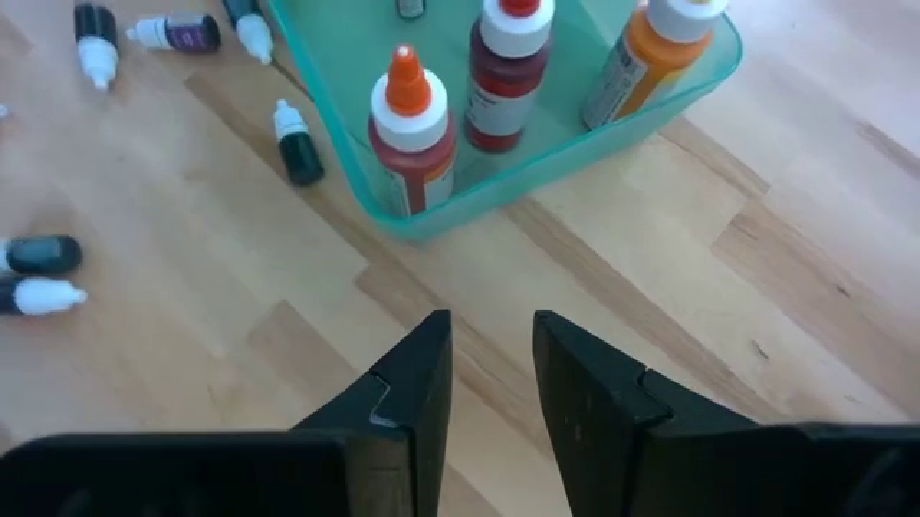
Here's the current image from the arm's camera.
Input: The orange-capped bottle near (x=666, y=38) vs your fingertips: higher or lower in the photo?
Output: Higher.
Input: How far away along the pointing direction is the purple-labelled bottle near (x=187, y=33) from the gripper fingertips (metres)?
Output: Approximately 0.188 m.
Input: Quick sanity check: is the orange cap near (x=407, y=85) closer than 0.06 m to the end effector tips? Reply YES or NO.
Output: NO.
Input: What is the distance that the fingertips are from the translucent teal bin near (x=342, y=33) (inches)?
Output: Approximately 9.5 in.
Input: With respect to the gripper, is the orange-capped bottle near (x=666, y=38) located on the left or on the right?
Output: Right.
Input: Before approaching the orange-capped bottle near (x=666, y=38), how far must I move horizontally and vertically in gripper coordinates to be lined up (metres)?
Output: 0.075 m to the right and 0.073 m up.
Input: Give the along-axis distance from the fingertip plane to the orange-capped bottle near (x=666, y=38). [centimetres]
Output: Approximately 11.4 cm.
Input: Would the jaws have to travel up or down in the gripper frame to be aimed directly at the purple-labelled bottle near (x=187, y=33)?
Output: Up.
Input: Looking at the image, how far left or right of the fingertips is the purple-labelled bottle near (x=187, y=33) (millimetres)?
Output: 161 mm to the left.
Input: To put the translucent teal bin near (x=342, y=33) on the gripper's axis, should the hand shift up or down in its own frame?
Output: Up.
